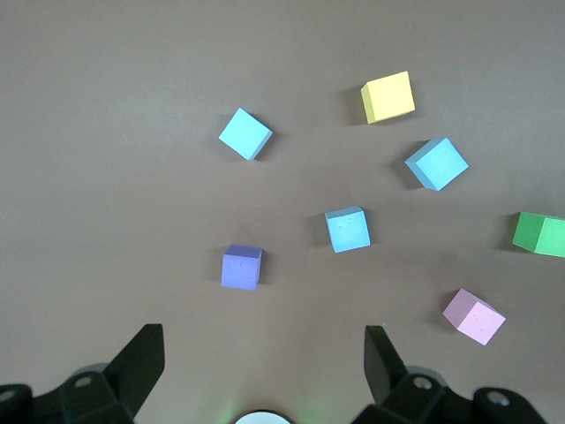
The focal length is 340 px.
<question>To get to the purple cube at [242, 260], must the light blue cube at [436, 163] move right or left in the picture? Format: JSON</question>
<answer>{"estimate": "left"}</answer>
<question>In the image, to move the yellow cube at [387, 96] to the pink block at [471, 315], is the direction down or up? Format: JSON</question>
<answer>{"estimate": "down"}</answer>
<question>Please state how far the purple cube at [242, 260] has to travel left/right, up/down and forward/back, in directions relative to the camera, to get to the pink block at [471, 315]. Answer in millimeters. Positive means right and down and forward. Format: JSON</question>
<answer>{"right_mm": 392, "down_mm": 95, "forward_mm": -5}</answer>
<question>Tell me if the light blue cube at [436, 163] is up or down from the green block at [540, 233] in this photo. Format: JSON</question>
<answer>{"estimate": "up"}</answer>
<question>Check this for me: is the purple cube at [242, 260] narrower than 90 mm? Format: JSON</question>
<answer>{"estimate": true}</answer>
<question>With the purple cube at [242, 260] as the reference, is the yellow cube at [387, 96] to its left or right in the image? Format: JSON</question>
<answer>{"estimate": "right"}</answer>
